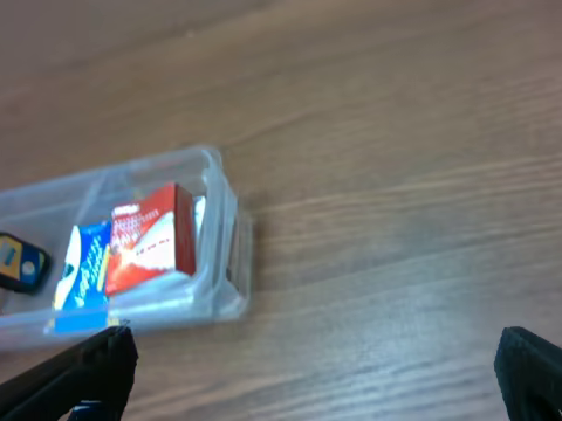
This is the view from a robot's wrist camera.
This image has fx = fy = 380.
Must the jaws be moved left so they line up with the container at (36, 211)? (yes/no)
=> Yes
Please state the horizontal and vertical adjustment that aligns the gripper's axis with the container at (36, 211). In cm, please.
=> Shift 28.6 cm left and 9.3 cm down.
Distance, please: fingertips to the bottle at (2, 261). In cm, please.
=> I estimate 43.0 cm.
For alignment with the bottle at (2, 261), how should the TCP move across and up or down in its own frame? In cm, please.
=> The in-plane displacement from the gripper axis to the bottle at (2, 261) amounts to 31.8 cm left and 13.8 cm down.
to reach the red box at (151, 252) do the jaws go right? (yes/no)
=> No
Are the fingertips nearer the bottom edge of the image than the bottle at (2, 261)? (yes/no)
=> Yes.
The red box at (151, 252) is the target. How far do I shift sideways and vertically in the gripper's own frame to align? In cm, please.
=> The gripper should go 13.2 cm left and 9.1 cm down.
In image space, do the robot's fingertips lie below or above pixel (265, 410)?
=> In the image, the robot's fingertips are above pixel (265, 410).
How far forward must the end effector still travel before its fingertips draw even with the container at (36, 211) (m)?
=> About 0.280 m.
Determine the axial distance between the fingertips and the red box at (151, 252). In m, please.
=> Close to 0.197 m.
